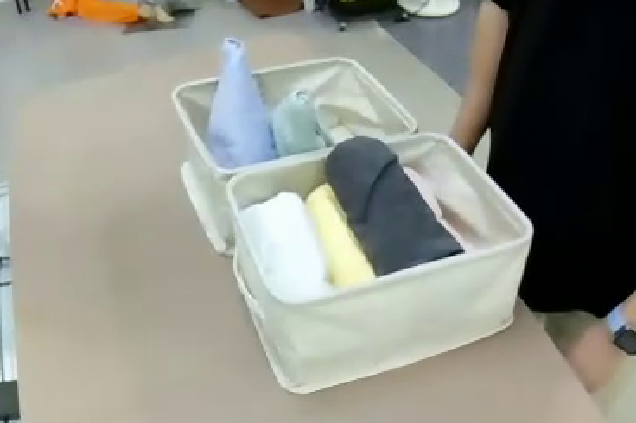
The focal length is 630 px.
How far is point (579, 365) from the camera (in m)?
0.709
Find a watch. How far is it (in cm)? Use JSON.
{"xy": [629, 339], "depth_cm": 63.5}
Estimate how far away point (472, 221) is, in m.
0.697
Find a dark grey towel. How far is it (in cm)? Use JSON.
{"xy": [394, 227], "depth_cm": 61.7}
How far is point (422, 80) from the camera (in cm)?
265.3
